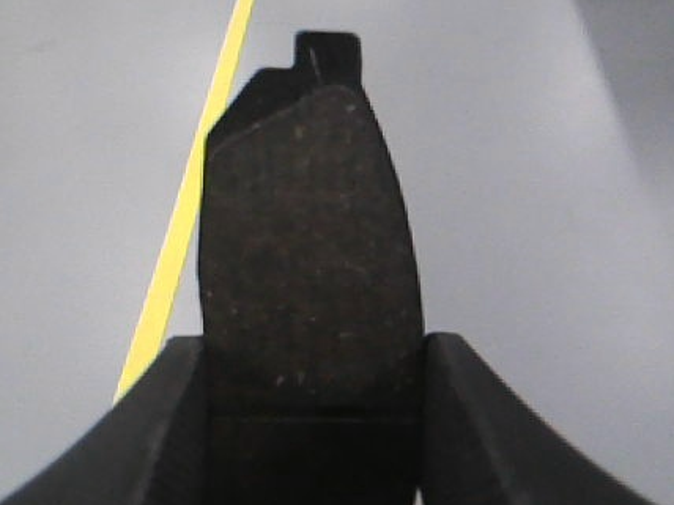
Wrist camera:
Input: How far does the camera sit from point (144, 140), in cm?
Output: Maybe 193.7 cm.
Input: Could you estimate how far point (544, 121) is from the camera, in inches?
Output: Roughly 75.0 in.
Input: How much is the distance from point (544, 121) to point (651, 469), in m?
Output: Roughly 0.939 m.
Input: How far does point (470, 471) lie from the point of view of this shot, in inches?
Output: About 3.9 in.
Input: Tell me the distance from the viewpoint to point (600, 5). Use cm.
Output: 231.9 cm, roughly.
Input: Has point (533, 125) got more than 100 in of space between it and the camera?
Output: no
